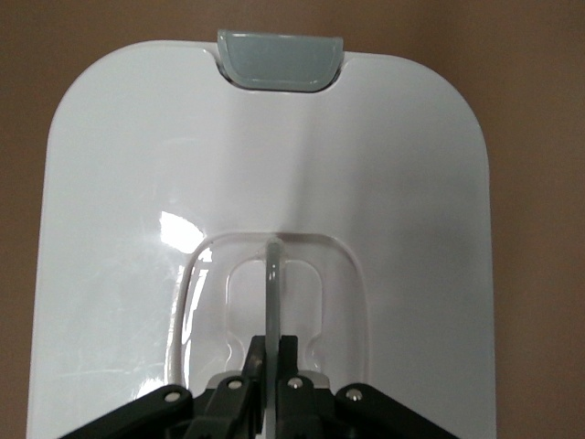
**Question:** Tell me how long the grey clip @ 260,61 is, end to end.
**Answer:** Roughly 6.5 cm.

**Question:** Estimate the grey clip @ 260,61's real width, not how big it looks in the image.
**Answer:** Around 3.0 cm across.

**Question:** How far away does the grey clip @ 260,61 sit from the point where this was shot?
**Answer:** Estimated at 19.6 cm.

